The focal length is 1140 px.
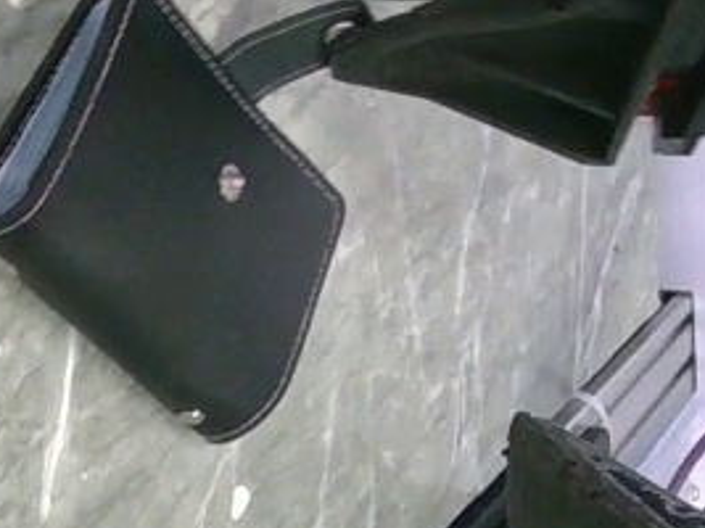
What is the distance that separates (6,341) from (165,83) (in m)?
0.069

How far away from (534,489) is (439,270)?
30.9 centimetres

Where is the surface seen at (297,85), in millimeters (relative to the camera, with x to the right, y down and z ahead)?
(-18, -54, 351)

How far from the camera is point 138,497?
0.293 metres

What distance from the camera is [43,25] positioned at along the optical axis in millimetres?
257

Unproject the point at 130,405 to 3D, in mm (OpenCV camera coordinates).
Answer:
(-58, 37, 290)

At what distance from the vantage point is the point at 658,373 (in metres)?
0.704

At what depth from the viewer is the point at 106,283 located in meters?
0.253

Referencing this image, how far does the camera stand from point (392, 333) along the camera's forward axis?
0.412m

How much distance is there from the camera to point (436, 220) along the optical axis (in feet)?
1.438

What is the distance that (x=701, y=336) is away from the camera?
0.766m

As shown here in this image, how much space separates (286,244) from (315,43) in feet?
0.193

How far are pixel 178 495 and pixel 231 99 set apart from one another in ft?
0.358

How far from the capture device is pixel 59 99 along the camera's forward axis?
243mm

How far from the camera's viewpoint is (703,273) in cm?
75.3

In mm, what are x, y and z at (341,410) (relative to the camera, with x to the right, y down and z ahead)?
(-5, 49, 384)
